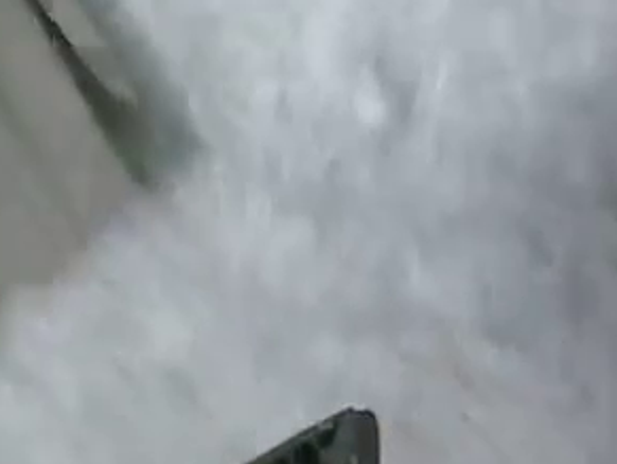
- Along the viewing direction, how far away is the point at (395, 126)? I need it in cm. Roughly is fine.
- ~19 cm.
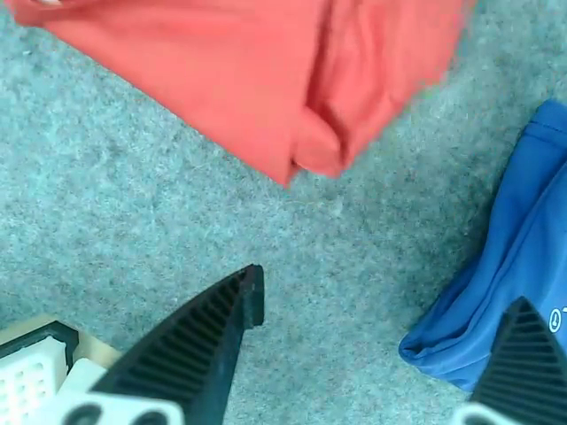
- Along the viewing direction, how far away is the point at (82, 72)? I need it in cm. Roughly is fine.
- ~18 cm.
